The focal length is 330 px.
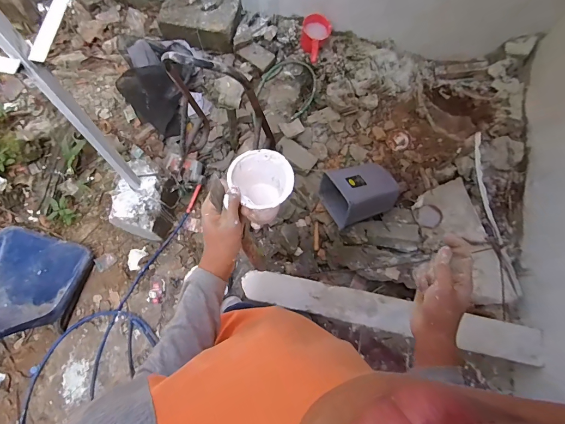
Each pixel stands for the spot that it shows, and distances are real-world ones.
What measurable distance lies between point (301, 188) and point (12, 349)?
151.9 cm

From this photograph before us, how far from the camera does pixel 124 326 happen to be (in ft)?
4.711

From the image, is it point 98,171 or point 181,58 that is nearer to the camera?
point 181,58

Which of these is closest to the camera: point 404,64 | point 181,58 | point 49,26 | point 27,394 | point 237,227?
point 237,227

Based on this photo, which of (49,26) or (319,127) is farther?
(319,127)

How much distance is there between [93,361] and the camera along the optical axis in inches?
54.83

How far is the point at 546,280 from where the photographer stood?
1.471 metres

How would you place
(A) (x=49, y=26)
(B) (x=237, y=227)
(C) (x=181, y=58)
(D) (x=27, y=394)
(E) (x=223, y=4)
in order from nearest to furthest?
(B) (x=237, y=227), (A) (x=49, y=26), (C) (x=181, y=58), (D) (x=27, y=394), (E) (x=223, y=4)

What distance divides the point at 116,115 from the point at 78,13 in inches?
27.44

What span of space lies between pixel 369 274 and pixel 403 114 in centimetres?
86.1

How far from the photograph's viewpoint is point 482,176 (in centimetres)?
163.3

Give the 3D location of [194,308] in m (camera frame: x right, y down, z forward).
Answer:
(-0.114, 0.124, 0.417)

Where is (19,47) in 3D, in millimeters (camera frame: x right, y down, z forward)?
(-589, -368, 686)

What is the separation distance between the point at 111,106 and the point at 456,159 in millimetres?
1774

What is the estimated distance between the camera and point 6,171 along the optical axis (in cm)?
154.9

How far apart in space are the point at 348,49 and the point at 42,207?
5.885ft

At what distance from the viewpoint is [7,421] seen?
131.9 centimetres

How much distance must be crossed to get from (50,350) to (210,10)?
1.804m

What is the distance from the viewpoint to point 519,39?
5.869 ft

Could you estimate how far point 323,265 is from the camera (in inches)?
65.14

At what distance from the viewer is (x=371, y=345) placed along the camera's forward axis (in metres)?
1.494

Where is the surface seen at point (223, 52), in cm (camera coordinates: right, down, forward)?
(-32.3, -86.5, 178.3)
